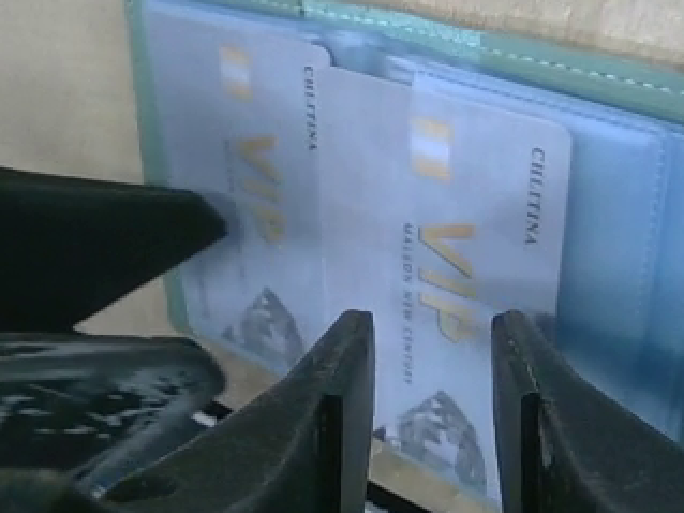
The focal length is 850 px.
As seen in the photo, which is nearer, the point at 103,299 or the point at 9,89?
the point at 103,299

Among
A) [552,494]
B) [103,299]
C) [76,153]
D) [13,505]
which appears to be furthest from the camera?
[76,153]

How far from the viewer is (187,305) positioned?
0.772ft

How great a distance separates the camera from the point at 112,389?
15.3cm

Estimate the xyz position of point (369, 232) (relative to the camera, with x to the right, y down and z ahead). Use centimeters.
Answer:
(0.6, -0.5, 17.3)

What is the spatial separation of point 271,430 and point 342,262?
92 mm

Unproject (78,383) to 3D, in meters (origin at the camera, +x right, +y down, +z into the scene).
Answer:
(-0.045, 0.022, 0.150)

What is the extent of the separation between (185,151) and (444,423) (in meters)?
0.090

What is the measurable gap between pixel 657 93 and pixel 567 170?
19mm

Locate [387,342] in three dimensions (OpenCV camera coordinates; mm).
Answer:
(10, 18, 180)

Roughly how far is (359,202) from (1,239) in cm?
7.8

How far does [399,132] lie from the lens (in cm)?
15.7

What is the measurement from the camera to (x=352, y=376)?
0.375 feet

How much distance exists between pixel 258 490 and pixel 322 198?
11.1cm

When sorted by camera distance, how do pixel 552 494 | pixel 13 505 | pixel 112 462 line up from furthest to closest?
pixel 112 462, pixel 552 494, pixel 13 505

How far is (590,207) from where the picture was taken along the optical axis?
0.135 m

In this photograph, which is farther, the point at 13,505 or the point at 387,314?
the point at 387,314

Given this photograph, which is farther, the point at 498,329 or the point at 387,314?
the point at 387,314

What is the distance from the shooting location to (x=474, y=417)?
0.563ft

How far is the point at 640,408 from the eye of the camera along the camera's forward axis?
144mm

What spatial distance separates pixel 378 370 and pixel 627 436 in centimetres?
10.0

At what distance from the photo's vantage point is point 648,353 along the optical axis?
0.455 feet

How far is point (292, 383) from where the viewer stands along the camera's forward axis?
10.9 centimetres
